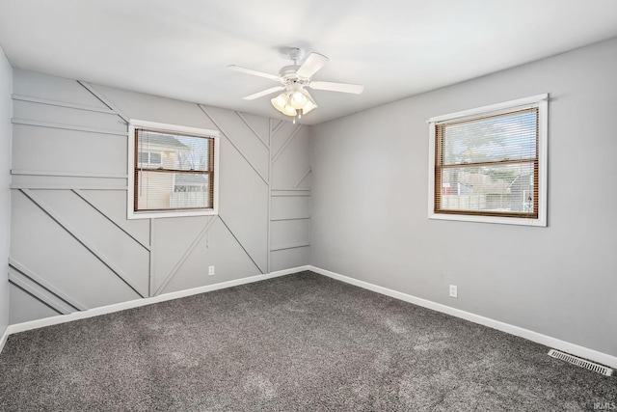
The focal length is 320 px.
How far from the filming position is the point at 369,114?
4.30 metres

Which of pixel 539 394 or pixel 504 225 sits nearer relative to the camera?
pixel 539 394

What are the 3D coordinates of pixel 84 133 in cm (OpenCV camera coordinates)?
(-236, -76, 333)

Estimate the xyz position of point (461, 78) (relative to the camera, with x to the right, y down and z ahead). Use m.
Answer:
(1.56, -1.30, 3.21)

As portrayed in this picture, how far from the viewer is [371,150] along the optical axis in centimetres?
429

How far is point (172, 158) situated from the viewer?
3.96m

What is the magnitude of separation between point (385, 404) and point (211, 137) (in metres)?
3.62

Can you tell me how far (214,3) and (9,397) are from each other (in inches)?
113

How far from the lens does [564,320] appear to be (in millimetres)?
2676

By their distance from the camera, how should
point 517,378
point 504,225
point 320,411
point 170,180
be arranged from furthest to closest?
point 170,180
point 504,225
point 517,378
point 320,411

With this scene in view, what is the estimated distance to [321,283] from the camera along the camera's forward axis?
466 centimetres

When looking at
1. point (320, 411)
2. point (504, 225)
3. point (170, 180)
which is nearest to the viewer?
point (320, 411)

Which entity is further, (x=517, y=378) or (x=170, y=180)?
(x=170, y=180)

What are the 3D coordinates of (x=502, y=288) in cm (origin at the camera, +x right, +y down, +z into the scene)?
(188, 80, 306)

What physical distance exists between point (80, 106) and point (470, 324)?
4.61m

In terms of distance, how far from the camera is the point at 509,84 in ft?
9.76

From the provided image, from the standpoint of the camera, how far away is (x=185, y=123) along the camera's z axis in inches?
158

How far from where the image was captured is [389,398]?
6.74ft

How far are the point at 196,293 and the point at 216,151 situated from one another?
1913 mm

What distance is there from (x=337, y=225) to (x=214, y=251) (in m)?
1.85

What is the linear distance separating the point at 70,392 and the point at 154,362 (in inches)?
21.1

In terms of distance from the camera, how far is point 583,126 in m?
2.56

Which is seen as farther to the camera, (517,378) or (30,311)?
(30,311)
